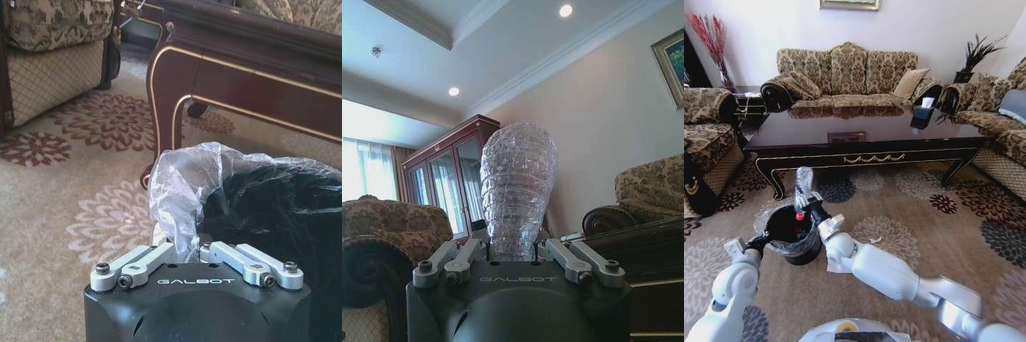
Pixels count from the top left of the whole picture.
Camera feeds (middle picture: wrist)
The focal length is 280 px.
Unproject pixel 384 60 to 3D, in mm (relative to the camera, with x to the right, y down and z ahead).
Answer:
(-1223, -1056, 2566)

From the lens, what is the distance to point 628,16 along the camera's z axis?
2697 mm

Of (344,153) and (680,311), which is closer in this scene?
(680,311)

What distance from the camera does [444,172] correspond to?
338.5 cm

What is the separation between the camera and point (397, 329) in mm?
832

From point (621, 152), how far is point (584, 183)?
44.8 cm

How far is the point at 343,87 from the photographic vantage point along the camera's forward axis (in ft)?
8.61

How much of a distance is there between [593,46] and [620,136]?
0.98m

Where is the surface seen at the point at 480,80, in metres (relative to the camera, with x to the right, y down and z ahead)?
(-0.385, -1.060, 3.264)

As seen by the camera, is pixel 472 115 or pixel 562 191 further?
pixel 472 115

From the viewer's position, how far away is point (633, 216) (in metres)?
1.75

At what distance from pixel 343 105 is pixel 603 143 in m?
2.62

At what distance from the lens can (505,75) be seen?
10.758 feet

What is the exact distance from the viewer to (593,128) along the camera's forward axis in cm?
278.2

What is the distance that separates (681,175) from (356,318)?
7.049ft

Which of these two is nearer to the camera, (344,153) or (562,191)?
(562,191)

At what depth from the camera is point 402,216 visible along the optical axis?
1653mm
